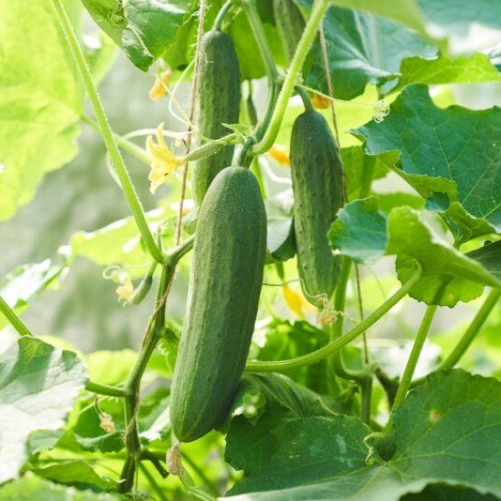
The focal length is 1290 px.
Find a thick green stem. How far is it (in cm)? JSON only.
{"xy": [137, 377], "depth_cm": 72.0}
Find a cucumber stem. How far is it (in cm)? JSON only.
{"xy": [341, 341], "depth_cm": 68.8}
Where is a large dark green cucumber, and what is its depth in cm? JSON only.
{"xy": [219, 304], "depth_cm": 66.2}
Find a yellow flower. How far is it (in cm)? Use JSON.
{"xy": [160, 159], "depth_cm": 70.7}
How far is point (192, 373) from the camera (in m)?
0.66
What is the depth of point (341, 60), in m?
0.80
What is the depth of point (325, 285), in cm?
70.5
